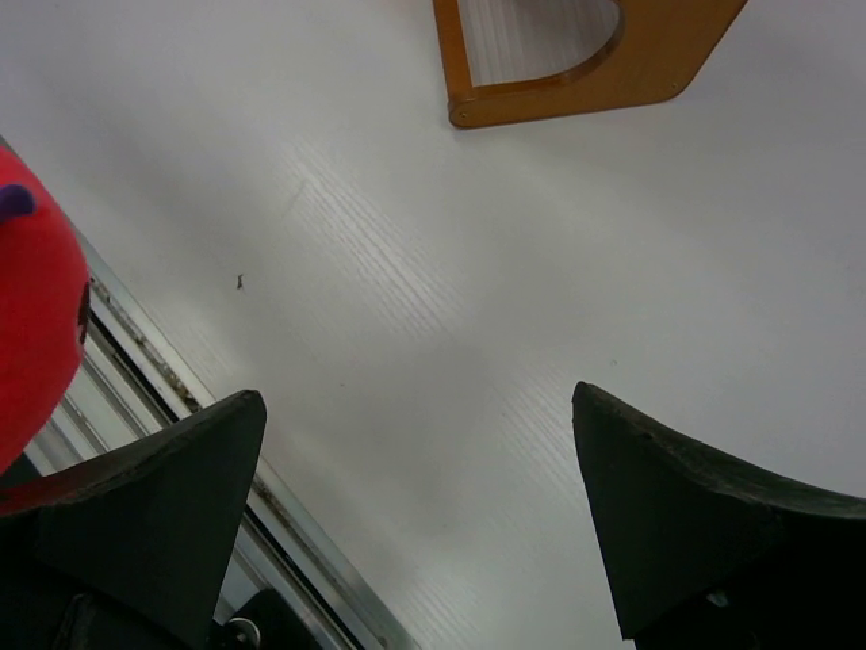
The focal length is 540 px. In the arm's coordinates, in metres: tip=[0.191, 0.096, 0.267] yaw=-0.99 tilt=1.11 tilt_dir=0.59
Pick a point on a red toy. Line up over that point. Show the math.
Red toy: pixel (27, 312)
Going straight down, the gripper lands at: (436, 436)
Gap right in the picture ≈ -0.093 m
Gap up in the picture ≈ 0.019 m
Picture right, in the arm's axes = (cos(yaw), sin(yaw)) = (cos(-0.99), sin(-0.99)) = (0.549, -0.836)
Picture up, in the arm's axes = (-sin(yaw), cos(yaw)) = (0.836, 0.549)
Move = gap right * picture right + gap up * picture up = -0.093 * (0.549, -0.836) + 0.019 * (0.836, 0.549) = (-0.035, 0.088) m
Target = tip + move = (0.191, 0.096) + (-0.035, 0.088) = (0.156, 0.184) m
Length of the move = sqrt((-0.035)^2 + 0.088^2) = 0.095 m
Lined up already (within 0.02 m)? 0.095 >= 0.02, so no
